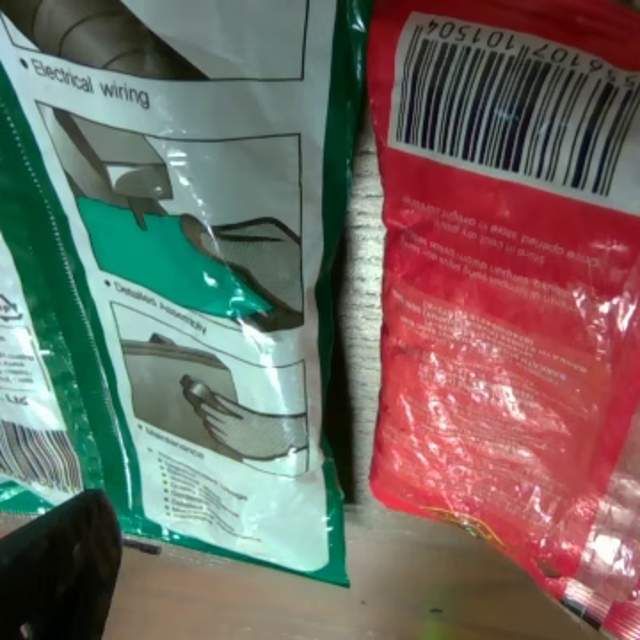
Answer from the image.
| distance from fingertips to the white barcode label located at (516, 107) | 6.8 cm |
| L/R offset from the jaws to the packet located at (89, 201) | left by 5.7 cm |
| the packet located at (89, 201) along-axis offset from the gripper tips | 3.4 cm |
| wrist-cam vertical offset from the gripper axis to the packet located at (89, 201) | up by 4.6 cm |
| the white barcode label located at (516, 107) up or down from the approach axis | up |
